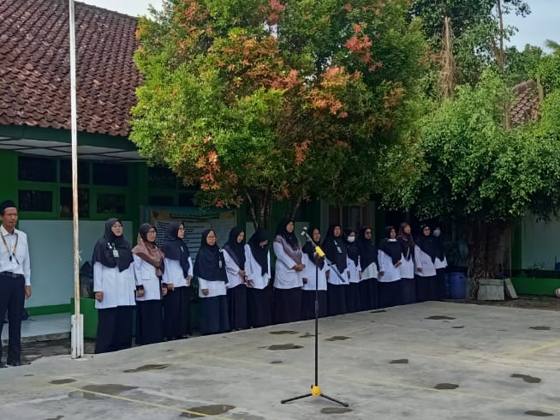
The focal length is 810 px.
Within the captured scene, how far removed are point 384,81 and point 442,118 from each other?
345cm

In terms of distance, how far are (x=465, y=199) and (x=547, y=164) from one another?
1.82m

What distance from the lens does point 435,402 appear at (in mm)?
7043

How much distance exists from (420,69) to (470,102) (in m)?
2.76

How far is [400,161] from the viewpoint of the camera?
1292 centimetres

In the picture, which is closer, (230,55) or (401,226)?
(230,55)

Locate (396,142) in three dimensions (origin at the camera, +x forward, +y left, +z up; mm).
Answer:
(12188, -1725, 997)

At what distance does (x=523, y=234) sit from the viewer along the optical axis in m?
19.7

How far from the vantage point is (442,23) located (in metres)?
22.3

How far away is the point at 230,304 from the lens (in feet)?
39.6

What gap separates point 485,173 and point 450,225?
428 cm

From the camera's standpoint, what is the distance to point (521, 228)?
64.2ft

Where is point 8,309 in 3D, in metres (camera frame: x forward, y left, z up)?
(9.15, 3.08, -1.13)

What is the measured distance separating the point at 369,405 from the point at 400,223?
12945 mm

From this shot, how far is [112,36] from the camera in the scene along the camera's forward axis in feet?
54.2

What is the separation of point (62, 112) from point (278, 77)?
3085mm

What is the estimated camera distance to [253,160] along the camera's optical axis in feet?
34.5

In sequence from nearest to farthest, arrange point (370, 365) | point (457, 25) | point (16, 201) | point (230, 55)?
point (370, 365), point (230, 55), point (16, 201), point (457, 25)

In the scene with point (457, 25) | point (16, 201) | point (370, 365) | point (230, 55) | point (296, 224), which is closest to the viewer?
point (370, 365)

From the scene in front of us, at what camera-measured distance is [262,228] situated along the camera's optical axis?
12425 mm

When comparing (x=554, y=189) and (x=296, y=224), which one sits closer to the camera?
(x=554, y=189)

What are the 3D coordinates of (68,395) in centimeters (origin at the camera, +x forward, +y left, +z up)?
(726, 191, -167)

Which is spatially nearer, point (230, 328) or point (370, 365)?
point (370, 365)
